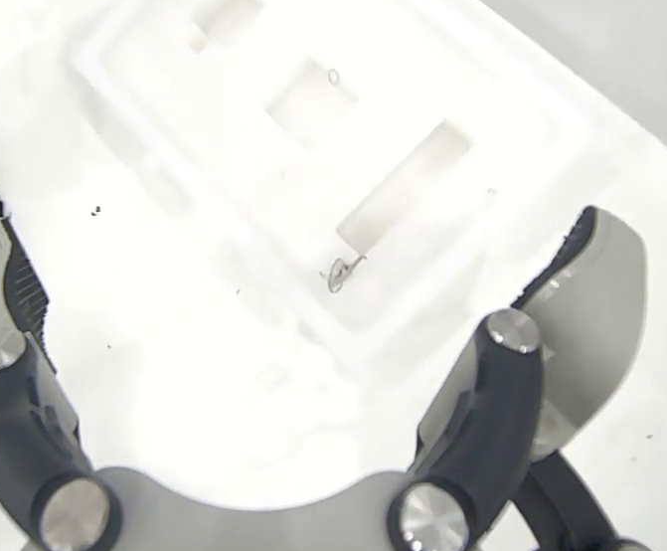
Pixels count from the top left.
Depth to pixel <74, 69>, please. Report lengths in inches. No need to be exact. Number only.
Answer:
14
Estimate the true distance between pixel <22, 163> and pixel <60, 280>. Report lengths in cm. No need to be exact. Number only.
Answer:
11
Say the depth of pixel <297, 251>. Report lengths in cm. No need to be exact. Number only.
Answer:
30
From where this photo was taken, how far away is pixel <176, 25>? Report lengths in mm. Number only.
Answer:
308
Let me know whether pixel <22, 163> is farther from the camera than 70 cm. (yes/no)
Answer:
No.
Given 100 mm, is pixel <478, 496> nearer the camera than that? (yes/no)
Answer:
Yes.
